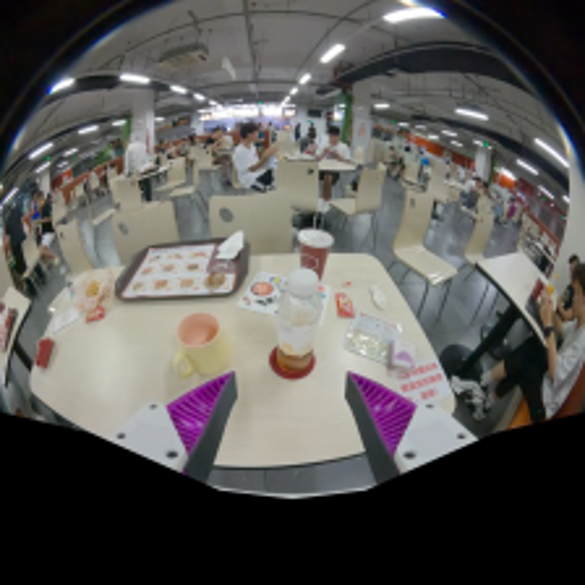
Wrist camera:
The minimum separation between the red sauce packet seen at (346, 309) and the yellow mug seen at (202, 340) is 27cm.
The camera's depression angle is 41°.
